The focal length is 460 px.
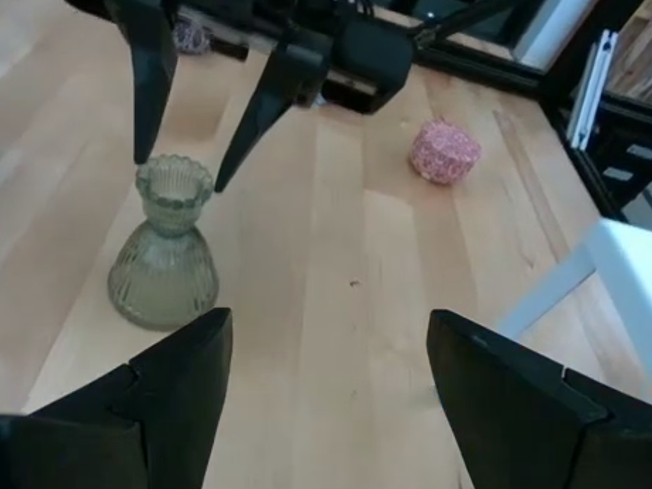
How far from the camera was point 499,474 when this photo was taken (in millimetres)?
79

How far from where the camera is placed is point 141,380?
0.065 metres

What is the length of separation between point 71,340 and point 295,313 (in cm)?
14.0

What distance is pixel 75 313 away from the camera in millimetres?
261

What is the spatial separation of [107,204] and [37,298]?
8.8 cm

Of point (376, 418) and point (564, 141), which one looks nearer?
point (376, 418)

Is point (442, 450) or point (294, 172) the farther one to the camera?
point (294, 172)

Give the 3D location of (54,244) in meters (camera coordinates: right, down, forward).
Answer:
(-0.179, 0.000, 0.286)

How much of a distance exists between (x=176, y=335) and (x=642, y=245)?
0.194 m

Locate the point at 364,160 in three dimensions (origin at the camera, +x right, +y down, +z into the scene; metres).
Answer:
(0.037, -0.083, 0.463)

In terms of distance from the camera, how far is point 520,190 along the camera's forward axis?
1.705ft

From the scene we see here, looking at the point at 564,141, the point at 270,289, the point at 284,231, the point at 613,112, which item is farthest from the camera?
the point at 613,112

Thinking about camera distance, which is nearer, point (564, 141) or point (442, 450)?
point (442, 450)

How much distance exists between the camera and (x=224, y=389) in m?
0.097

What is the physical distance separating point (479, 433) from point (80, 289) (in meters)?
0.260

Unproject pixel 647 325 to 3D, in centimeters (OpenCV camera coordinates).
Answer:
(11.4, 2.9, 17.2)

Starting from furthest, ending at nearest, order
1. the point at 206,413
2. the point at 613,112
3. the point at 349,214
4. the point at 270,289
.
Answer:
the point at 613,112
the point at 349,214
the point at 270,289
the point at 206,413

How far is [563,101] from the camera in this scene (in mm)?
693

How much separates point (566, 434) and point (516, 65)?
76.5cm

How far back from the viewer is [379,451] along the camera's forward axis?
10.61 inches

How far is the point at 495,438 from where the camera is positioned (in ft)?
0.264

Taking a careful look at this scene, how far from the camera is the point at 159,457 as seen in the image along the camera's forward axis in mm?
61

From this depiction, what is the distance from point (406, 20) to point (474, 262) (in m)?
0.495
